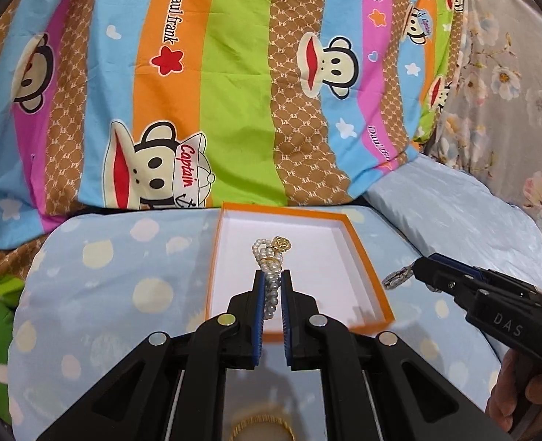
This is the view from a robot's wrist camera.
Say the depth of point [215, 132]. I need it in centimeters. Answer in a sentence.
From where the picture was taken, point [215, 132] is about 38.8 cm away.

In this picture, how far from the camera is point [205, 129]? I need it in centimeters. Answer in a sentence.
The estimated depth of point [205, 129] from the camera is 38.2 cm.

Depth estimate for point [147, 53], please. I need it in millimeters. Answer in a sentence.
Relative to the camera, point [147, 53] sits at a depth of 287 mm.

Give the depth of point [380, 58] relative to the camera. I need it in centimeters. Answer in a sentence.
Point [380, 58] is at a depth of 50.5 cm.

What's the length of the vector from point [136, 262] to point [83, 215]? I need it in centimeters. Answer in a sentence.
Taking depth into account, point [136, 262] and point [83, 215] are 17.9 cm apart.

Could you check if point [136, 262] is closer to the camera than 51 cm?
Yes

